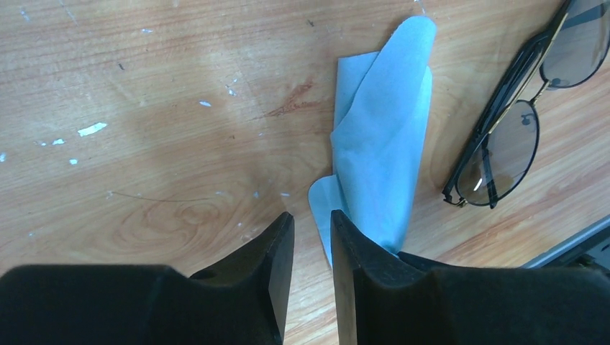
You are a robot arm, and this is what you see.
[request] checking depth order, the point at x=327, y=218 or the point at x=583, y=264 nearer the camera?
[reply] the point at x=327, y=218
[request] Say the depth of the point at x=281, y=216.
[reply] around 13.0 cm
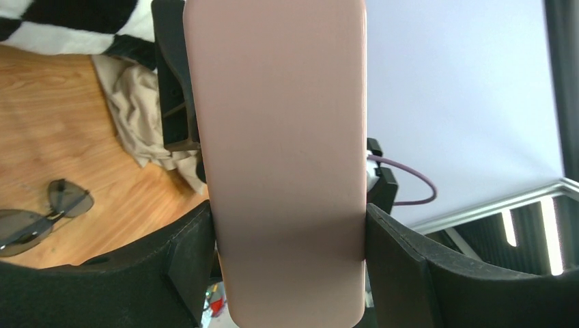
[request] checking depth order, the point at x=261, y=250 or the point at x=543, y=64 nearer the camera?
[reply] the point at x=261, y=250
[request] Say the depth of the point at x=207, y=152.
[reply] around 11.4 cm
